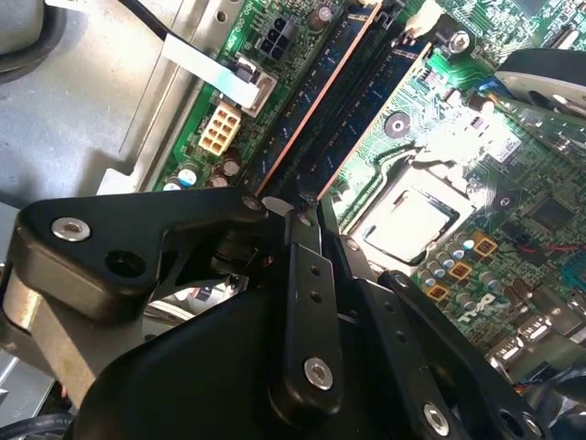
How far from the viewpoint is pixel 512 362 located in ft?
0.79

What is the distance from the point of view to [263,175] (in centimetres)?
14.0

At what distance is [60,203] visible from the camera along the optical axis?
74mm

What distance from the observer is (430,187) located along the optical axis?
17.4cm

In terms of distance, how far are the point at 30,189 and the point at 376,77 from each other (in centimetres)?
17.2

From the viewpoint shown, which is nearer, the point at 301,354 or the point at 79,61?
the point at 301,354

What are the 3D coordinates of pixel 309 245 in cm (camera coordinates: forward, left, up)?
(11.0, -0.5, -0.8)

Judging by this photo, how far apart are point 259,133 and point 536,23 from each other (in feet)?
0.39

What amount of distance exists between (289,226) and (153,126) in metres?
0.09

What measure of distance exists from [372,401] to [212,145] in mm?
112

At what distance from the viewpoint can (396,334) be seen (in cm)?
8.3

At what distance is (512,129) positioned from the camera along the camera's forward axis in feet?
0.55

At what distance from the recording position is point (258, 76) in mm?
136

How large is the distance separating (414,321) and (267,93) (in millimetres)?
98

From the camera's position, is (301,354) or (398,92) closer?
(301,354)

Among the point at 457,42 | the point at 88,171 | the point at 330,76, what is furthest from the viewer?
the point at 88,171

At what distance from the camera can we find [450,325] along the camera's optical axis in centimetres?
10.3

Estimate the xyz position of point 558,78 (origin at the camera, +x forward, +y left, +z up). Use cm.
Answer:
(10.3, -7.7, 4.1)

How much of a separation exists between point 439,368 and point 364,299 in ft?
0.09

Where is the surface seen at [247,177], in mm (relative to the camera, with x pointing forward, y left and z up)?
(155, 19, 18)

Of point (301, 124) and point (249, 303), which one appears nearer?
point (249, 303)

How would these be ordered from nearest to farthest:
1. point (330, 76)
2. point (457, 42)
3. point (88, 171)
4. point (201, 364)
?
point (201, 364) < point (330, 76) < point (457, 42) < point (88, 171)

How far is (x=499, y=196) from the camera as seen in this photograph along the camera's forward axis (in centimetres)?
18.4
